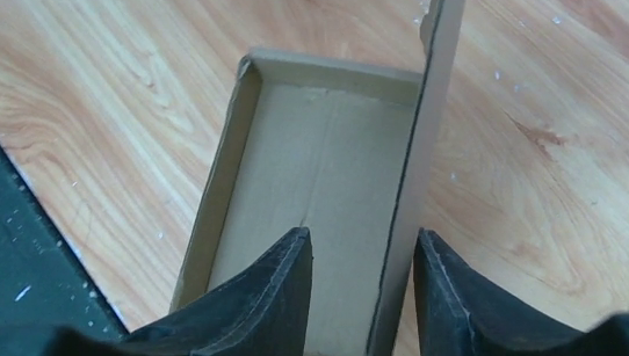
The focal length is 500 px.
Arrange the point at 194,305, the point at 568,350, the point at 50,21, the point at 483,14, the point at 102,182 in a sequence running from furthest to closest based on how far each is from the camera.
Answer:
the point at 50,21 → the point at 102,182 → the point at 483,14 → the point at 194,305 → the point at 568,350

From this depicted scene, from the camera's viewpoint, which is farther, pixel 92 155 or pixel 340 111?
pixel 92 155

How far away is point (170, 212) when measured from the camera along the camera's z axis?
24.9cm

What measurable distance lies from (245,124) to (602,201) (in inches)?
6.70

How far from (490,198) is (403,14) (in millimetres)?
102

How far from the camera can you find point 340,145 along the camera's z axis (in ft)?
0.783

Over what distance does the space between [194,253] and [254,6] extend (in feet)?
0.428

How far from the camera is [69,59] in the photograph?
0.920 ft

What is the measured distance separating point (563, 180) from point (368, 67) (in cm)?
10.5

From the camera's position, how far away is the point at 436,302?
9.4 cm

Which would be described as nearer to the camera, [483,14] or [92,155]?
[483,14]

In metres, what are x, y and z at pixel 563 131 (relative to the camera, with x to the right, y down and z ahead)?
(0.114, -0.021, 0.219)

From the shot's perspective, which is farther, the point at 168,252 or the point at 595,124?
the point at 168,252

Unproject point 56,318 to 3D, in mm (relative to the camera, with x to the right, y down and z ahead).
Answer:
(-121, 67, 246)

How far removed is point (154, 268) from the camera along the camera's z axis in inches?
9.60

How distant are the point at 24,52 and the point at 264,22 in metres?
0.135

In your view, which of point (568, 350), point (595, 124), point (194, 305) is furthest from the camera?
point (595, 124)

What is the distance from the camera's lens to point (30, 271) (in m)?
0.254

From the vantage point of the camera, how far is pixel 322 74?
24.6 cm

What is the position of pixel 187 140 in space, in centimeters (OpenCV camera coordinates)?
(-6.3, -1.8, 25.6)

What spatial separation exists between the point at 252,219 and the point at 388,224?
64mm

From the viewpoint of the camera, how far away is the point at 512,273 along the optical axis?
21.0 centimetres

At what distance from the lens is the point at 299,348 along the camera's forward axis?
0.415 feet
